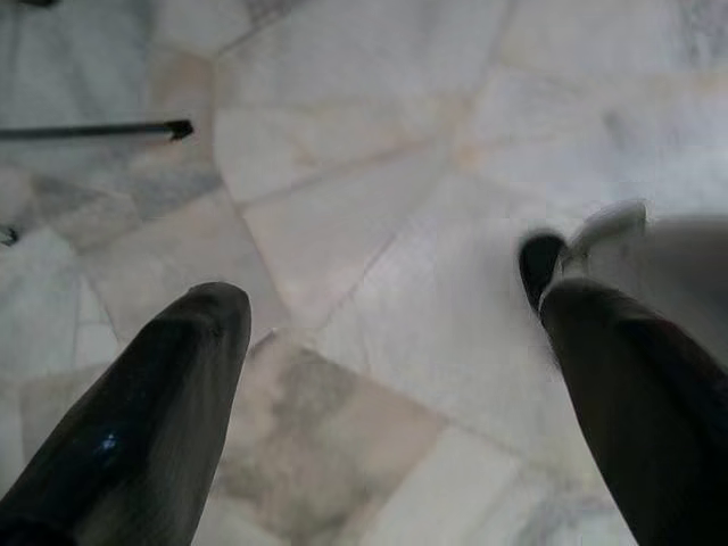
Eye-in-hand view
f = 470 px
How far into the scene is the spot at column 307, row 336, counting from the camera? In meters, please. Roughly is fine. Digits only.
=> 0.69
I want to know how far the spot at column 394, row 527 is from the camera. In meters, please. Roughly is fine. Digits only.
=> 0.67
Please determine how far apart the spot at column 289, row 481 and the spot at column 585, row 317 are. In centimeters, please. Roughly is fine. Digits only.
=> 72
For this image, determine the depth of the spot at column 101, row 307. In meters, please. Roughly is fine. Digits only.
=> 0.81
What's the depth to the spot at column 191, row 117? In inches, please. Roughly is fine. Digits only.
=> 29
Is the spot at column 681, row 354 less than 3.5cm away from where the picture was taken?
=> No
